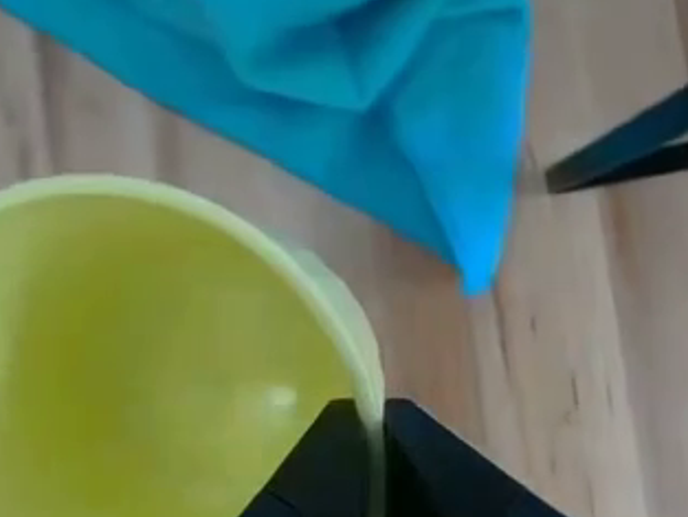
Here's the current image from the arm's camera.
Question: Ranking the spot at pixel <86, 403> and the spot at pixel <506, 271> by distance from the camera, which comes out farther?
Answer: spot at pixel <506, 271>

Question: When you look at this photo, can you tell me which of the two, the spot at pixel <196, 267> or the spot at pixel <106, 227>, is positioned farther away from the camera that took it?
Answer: spot at pixel <196, 267>

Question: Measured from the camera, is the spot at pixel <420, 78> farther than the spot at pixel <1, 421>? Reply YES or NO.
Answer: YES

